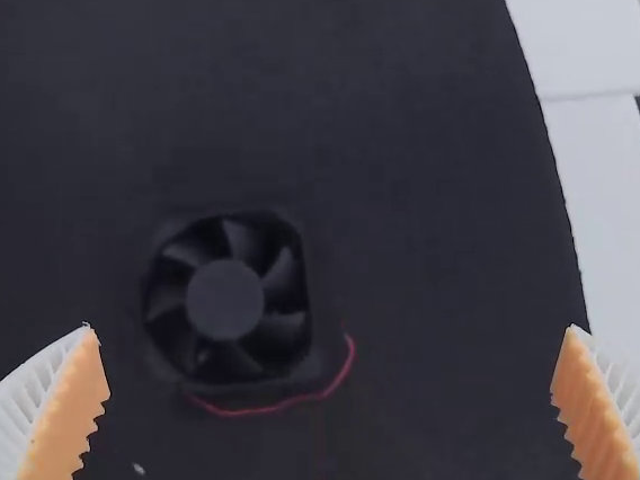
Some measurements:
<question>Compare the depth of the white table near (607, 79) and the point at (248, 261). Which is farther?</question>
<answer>white table near (607, 79)</answer>
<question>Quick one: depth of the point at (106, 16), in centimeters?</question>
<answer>39.1</answer>
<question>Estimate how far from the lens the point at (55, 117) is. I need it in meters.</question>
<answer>0.376</answer>
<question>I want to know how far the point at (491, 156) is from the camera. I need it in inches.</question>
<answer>14.5</answer>
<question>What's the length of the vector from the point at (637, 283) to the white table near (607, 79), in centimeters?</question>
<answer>14.8</answer>
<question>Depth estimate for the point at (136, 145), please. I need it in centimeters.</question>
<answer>37.1</answer>
